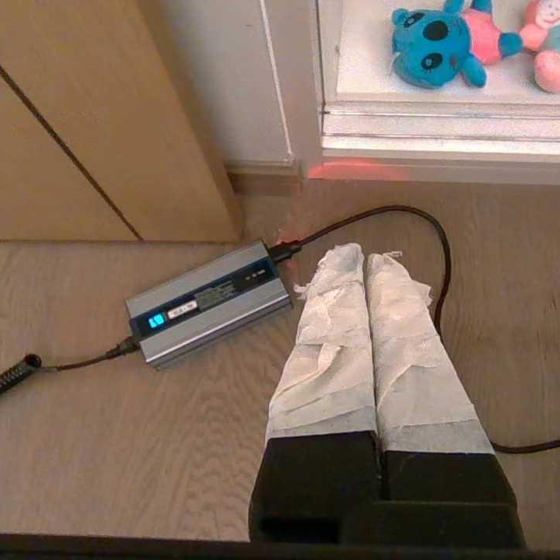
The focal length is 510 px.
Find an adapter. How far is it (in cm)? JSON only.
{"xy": [221, 296], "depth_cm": 75.1}
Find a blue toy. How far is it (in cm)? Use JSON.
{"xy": [449, 41], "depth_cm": 75.9}
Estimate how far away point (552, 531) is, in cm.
65.2
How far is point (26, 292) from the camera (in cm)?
83.6
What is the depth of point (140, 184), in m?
0.672
